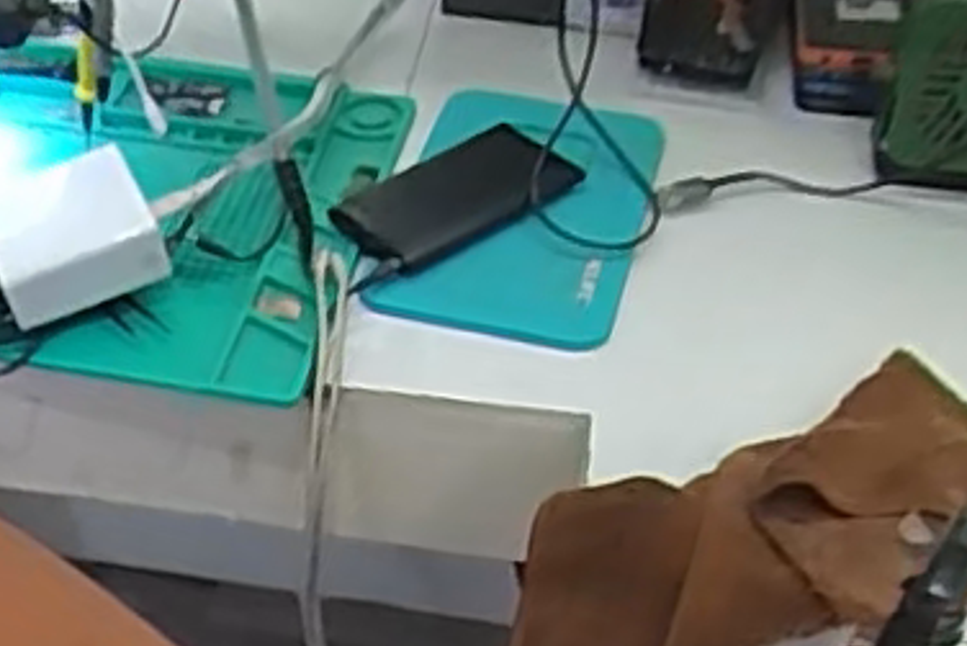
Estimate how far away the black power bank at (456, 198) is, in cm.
83.6
